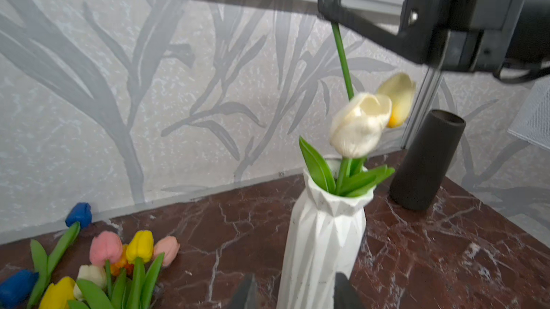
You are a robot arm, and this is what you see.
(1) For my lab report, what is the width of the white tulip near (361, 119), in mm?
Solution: 30
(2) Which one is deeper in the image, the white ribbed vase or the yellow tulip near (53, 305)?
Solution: yellow tulip
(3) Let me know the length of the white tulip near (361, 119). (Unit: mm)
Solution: 43
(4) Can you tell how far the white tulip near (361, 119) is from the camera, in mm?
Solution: 151
